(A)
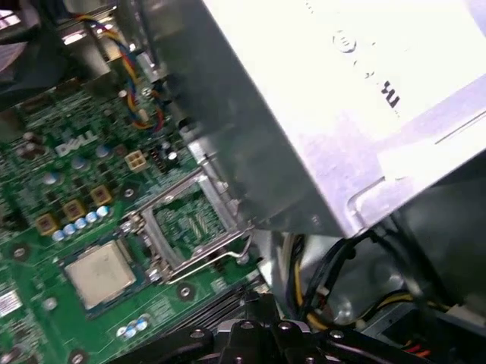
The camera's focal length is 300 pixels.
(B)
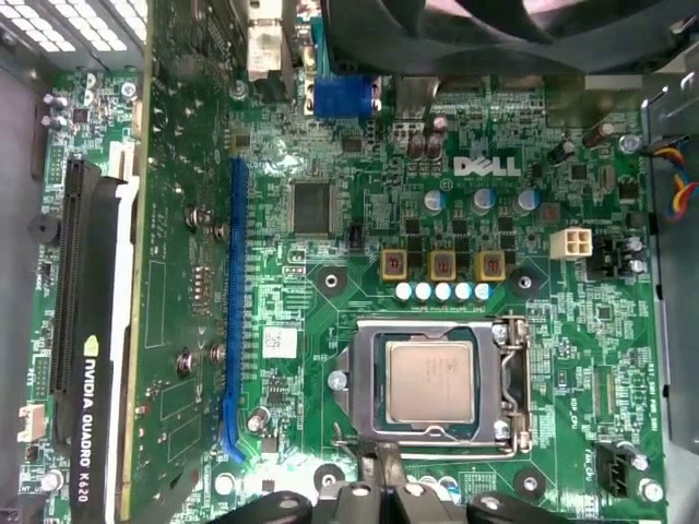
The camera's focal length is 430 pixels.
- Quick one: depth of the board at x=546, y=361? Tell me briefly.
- The camera is 164 mm from the board at x=546, y=361.
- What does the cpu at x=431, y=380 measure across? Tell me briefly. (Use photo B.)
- Just about 32 mm.
